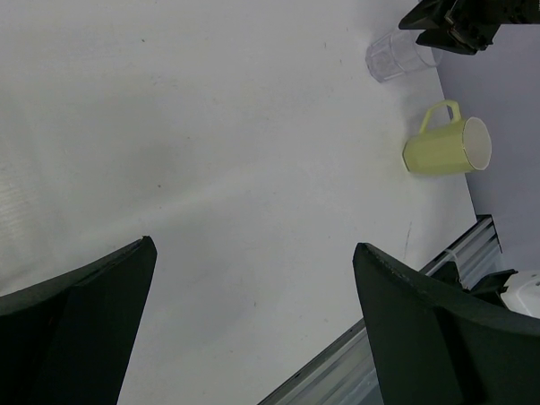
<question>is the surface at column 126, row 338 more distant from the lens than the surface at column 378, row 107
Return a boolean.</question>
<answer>false</answer>
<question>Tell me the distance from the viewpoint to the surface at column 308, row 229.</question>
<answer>47.7 cm</answer>
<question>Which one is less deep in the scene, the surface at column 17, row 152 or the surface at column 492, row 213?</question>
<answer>the surface at column 17, row 152</answer>
